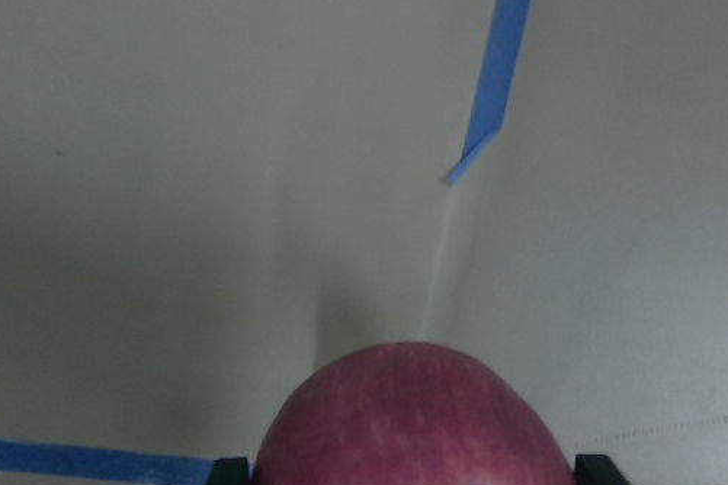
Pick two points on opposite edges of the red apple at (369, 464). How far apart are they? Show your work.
Actual size ≈ 6.5 cm
Endpoints: (256, 464), (567, 464)
Size in the image = 567 − 256 = 311 px
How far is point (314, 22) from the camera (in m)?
0.183
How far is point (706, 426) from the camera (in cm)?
22.4
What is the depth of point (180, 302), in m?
0.192
